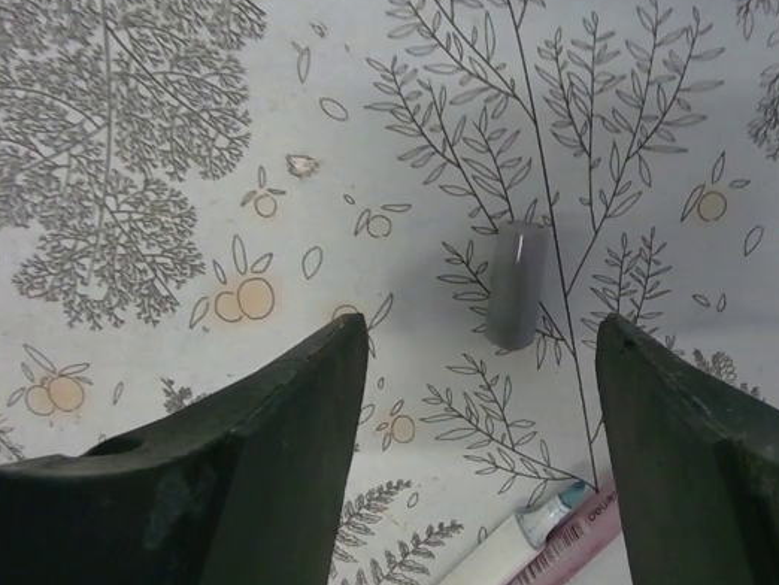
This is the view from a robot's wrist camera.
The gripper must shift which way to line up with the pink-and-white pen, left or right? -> right
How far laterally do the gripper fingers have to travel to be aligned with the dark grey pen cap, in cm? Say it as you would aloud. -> one centimetre to the right
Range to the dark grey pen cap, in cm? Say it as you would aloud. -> sixteen centimetres
